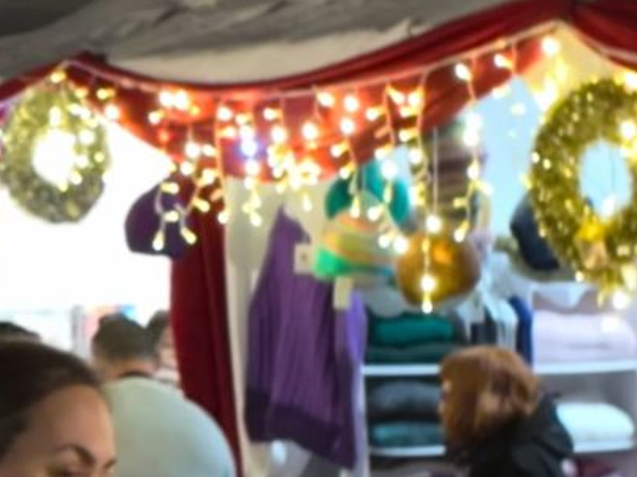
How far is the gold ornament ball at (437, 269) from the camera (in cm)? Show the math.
Opposite edges: (394, 269), (479, 269)
Physical span ≈ 27.1 cm
Span in the image = 479 - 394 = 85 px
Focal length ≈ 2490 px
Depth = focal length * physical span / span in the image = 2490 * 27.1 / 85 = 793.9 cm
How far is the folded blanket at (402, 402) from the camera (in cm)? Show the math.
Opposite edges: (366, 400), (439, 399)
Physical span ≈ 25.8 cm
Span in the image = sqrt((439 - 366)^2 + (400 - 399)^2) = 73 px
Depth = focal length * physical span / span in the image = 2490 * 25.8 / 73 = 880.0 cm
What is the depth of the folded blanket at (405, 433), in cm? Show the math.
Opposite edges: (368, 435), (442, 433)
Physical span ≈ 26.0 cm
Span in the image = sqrt((442 - 368)^2 + (435 - 433)^2) = 74 px
Depth = focal length * physical span / span in the image = 2490 * 26.0 / 74 = 874.9 cm
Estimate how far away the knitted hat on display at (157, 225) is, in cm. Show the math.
Opposite edges: (162, 181), (162, 257)
Physical span ≈ 28.4 cm
Span in the image = 257 - 181 = 76 px
Depth = focal length * physical span / span in the image = 2490 * 28.4 / 76 = 930.5 cm
